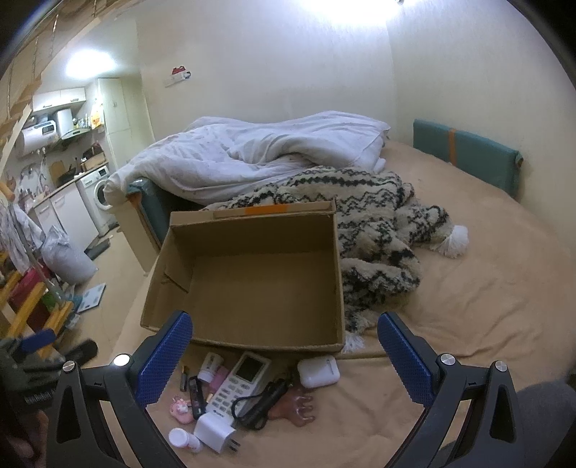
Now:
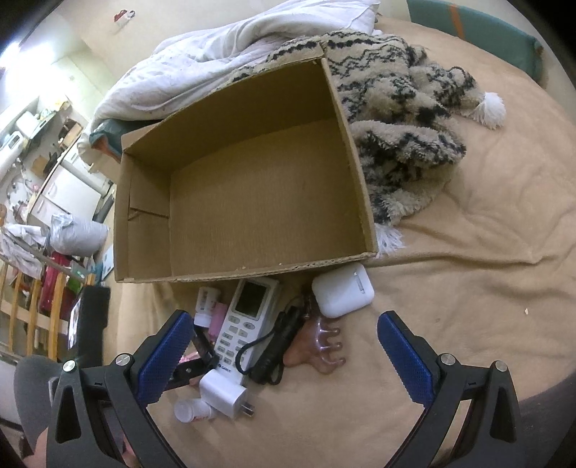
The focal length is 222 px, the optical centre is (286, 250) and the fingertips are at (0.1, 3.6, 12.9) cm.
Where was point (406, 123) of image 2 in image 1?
[381, 262]
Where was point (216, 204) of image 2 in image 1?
[230, 293]
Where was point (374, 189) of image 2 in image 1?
[349, 308]
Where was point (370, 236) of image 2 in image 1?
[341, 338]
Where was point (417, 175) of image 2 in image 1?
[382, 299]
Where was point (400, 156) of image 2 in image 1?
[371, 287]
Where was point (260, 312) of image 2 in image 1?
[255, 379]
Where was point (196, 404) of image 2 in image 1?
[190, 435]
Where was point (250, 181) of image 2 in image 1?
[261, 284]
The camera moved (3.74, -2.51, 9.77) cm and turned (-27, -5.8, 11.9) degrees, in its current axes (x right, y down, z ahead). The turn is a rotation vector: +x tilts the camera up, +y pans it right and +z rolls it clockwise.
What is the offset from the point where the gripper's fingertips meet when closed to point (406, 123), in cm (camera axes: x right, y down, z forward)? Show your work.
Same point in image 1: (381, 262)
Lens distortion: too large to triangulate
Estimated depth ≈ 19.8 cm
Right of the camera ≈ 13.9 cm
Down from the camera ≈ -14.6 cm
Offset = (right, down, depth) − fingertips = (13.9, -14.6, 19.8) − (0.1, 3.6, 12.9) = (13.8, -18.2, 6.9) cm
Is that point where the fingertips would close? no
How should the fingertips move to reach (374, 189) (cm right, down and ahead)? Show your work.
Same point in image 1: (349, 308)
Lens distortion: small
With the camera's turn undone = (349, 308) rotated by (27, 5.8, -11.9) degrees = (375, 185)
Shift in y = 185 − 189 = -4 px, too small to triangulate
Estimated depth ≈ 22.0 cm
Right of the camera ≈ 9.5 cm
Down from the camera ≈ -6.5 cm
Offset = (right, down, depth) − fingertips = (9.5, -6.5, 22.0) − (0.1, 3.6, 12.9) = (9.4, -10.1, 9.1) cm
Is that point where the fingertips would close? no
